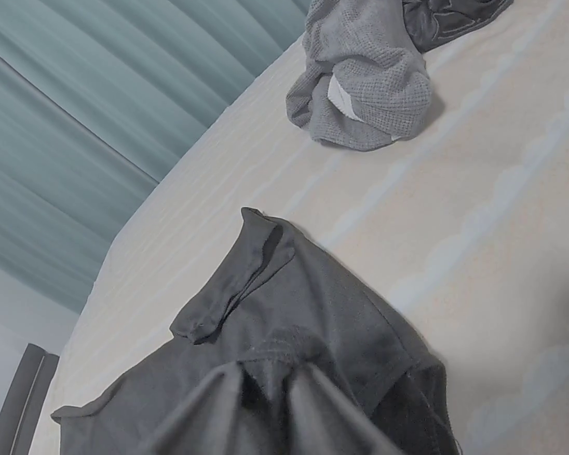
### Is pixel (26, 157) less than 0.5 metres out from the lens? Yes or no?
no

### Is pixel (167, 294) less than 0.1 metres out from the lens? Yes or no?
no

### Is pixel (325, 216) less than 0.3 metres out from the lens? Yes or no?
yes

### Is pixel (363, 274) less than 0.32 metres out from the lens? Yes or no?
yes

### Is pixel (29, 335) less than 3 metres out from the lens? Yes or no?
yes

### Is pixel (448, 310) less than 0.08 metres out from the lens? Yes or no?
no

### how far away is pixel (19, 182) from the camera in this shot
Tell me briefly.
1.209 metres, roughly.

